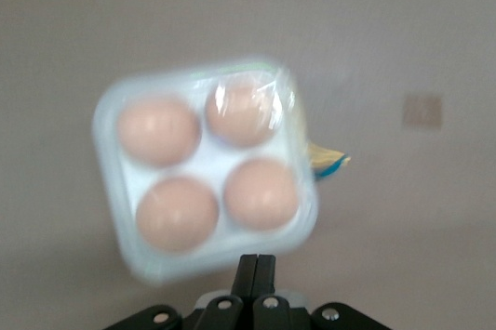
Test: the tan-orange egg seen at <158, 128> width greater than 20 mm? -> Yes
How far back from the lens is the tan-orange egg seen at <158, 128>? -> 178 mm
